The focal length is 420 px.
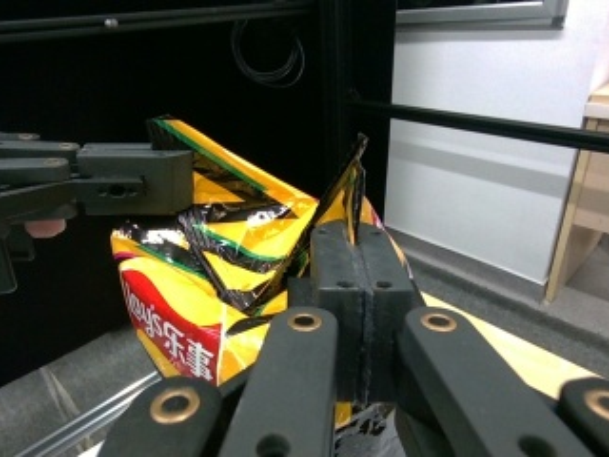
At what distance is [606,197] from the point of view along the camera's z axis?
1249 mm

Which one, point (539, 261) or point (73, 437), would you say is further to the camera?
point (539, 261)

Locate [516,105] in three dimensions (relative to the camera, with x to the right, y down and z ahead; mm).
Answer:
(679, -393, 1308)

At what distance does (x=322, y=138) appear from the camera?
157.1 cm

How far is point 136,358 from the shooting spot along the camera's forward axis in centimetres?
134.6

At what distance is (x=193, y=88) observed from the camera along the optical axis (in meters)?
1.27

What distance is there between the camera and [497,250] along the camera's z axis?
155.5cm

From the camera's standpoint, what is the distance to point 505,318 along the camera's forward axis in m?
1.45

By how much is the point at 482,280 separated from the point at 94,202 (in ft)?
5.54

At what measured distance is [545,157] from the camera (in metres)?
1.31

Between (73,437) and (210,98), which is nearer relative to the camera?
(73,437)

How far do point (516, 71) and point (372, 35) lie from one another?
1.521 feet

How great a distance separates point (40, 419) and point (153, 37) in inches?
44.29

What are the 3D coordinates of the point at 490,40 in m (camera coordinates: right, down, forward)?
(0.588, -0.594, 1.294)

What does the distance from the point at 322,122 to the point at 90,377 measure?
115.7cm

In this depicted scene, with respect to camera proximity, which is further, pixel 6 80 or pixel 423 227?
pixel 423 227

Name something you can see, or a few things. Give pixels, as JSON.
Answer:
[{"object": "chip bag", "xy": [193, 315]}]

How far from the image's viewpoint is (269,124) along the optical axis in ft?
4.75
